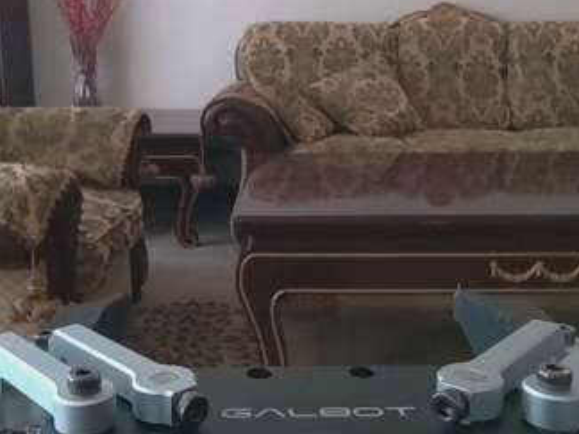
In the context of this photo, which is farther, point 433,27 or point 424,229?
point 433,27

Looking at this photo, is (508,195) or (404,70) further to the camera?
(404,70)

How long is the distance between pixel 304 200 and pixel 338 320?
656mm

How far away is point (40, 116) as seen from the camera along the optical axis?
2303 mm

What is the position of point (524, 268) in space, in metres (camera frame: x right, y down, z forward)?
(0.559, 0.120, 1.726)

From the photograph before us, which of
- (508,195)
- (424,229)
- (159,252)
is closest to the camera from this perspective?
(424,229)

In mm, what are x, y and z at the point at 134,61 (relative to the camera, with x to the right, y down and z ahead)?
(-813, -817, 3605)

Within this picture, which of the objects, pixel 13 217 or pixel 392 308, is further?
pixel 392 308

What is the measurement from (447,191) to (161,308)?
42.20 inches

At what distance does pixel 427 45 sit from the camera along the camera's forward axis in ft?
10.894

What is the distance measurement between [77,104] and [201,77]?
64.6cm

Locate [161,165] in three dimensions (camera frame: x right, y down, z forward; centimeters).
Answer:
(-53.6, -21.9, 291.7)

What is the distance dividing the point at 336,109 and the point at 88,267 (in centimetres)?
165.1

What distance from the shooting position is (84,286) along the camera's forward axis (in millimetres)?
1743

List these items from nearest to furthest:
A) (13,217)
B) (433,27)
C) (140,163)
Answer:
(13,217) → (140,163) → (433,27)

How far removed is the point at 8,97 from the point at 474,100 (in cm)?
224.7

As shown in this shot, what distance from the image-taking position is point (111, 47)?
3586 millimetres

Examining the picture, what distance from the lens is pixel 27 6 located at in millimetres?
3512

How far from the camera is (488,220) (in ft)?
5.462

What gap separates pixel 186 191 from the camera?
292.5cm

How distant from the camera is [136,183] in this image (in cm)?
229.9

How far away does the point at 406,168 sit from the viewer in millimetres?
2185

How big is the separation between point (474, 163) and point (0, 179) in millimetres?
1470
